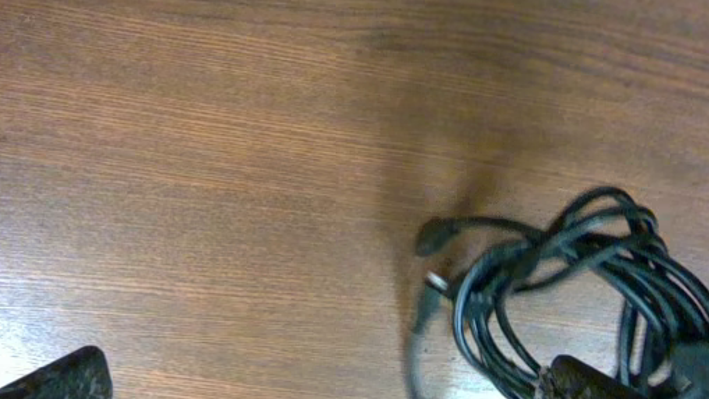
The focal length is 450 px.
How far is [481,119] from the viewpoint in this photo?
0.302 meters

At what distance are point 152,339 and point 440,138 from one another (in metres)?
0.224

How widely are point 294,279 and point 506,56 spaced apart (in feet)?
0.659

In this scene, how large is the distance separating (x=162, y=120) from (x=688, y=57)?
355mm

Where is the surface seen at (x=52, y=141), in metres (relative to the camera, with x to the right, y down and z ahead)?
(-0.183, -0.035, 0.266)

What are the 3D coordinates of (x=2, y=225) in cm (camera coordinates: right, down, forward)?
(-21.4, 1.5, 26.3)

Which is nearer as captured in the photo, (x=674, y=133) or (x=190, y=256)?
(x=190, y=256)

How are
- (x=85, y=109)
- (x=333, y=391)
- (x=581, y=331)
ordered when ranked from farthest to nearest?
(x=581, y=331) > (x=333, y=391) > (x=85, y=109)

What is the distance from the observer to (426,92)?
297 millimetres

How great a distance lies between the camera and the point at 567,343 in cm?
31.5

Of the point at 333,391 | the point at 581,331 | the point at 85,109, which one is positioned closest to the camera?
the point at 85,109

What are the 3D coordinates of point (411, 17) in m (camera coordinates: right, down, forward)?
(0.036, -0.116, 0.295)

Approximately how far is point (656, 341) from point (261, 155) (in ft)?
0.761

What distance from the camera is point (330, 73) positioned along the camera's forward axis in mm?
288

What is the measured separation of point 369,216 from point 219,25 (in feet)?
0.496

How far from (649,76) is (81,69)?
0.370 meters

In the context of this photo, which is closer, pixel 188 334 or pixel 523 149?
pixel 188 334

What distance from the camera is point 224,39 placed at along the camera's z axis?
0.279 metres

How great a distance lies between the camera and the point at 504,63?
304mm

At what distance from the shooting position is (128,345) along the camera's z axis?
274 mm

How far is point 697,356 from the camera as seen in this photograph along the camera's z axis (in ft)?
0.652

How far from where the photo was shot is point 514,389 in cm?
26.6
